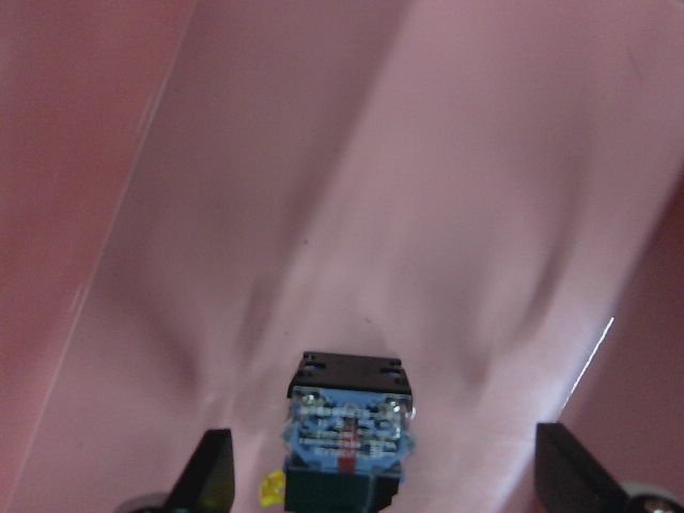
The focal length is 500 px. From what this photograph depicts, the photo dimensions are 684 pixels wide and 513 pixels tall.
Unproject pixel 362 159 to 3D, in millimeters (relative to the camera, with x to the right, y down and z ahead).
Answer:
(6, -31, 155)

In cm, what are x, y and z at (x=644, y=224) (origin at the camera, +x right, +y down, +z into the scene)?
(9.7, -1.1, 15.9)

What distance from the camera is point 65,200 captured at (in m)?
0.127

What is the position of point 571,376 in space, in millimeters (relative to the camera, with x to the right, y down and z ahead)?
(77, 40, 166)

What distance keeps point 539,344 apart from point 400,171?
7.4 cm

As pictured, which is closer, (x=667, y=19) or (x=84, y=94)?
(x=84, y=94)

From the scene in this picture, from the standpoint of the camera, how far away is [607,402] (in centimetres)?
16.8

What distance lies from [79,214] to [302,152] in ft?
0.216

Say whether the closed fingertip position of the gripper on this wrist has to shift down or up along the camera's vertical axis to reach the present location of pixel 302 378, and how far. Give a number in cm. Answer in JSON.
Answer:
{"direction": "up", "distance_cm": 2.4}

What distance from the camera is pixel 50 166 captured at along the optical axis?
115mm

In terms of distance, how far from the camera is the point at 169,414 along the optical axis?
167 mm

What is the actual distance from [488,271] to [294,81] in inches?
3.37

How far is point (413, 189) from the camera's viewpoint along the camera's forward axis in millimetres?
156

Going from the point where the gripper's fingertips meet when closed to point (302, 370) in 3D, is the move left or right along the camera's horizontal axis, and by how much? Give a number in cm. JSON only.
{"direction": "left", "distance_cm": 2.4}

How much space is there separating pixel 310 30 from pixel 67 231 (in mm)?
90

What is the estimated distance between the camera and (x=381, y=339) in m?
0.164

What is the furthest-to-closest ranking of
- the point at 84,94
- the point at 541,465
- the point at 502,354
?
1. the point at 502,354
2. the point at 541,465
3. the point at 84,94

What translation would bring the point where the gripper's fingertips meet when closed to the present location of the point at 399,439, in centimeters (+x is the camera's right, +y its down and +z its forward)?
(0.3, -0.8, -2.5)

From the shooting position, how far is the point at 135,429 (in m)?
0.167

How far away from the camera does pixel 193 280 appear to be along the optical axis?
0.524 ft

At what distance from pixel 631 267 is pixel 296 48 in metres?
0.127

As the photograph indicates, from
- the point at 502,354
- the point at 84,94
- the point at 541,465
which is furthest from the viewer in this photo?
the point at 502,354

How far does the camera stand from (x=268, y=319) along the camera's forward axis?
0.162m

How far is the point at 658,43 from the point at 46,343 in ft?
0.678

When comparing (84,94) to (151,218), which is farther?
(151,218)

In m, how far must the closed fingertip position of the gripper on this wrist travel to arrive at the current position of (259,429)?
0.041
